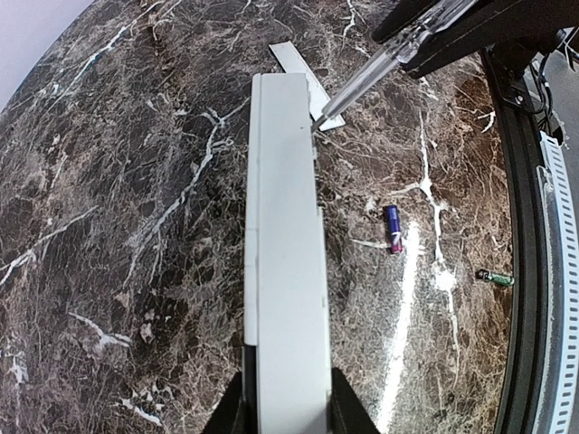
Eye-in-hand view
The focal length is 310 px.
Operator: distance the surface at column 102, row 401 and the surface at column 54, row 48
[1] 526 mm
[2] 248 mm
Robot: [1] 526 mm
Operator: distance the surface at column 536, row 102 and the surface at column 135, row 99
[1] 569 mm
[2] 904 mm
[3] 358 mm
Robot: [1] 569 mm
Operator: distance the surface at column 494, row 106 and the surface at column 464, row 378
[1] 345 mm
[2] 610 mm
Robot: [1] 345 mm
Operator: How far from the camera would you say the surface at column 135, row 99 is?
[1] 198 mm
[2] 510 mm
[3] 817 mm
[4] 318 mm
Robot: [4] 318 mm
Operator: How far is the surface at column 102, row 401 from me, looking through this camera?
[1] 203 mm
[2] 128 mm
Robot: [1] 203 mm
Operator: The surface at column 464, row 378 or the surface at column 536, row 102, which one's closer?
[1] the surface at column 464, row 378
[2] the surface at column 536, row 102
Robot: [1] the surface at column 464, row 378
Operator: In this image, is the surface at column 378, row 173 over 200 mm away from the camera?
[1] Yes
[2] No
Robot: [1] Yes
